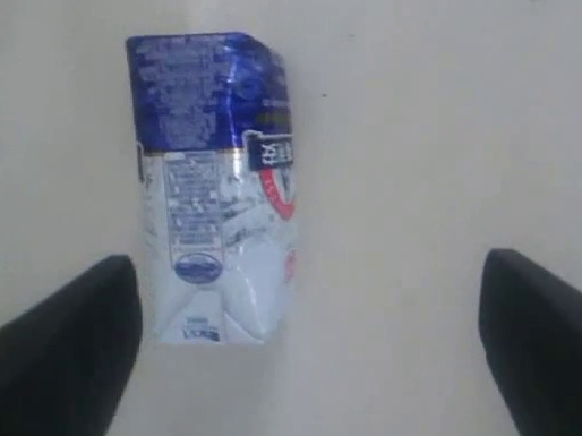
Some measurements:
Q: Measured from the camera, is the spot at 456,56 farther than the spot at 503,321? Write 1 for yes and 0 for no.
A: 1
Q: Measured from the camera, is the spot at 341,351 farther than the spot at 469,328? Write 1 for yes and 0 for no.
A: 1
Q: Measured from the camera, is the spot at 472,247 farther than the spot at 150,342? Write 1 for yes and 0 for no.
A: 0
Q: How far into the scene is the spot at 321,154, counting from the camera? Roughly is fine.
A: approx. 0.22 m
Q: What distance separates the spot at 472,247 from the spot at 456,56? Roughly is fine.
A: approx. 0.07 m
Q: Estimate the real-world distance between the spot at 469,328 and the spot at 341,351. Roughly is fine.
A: approx. 0.12 m
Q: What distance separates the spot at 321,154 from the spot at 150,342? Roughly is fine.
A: approx. 0.11 m
